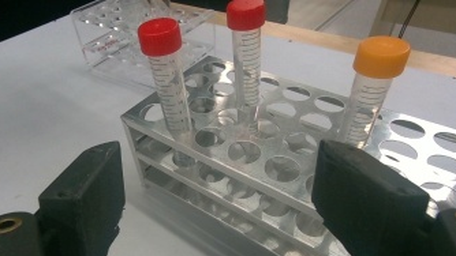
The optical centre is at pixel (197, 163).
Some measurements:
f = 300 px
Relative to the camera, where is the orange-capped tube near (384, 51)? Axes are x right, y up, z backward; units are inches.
(3.2, 1.9, -5.1)

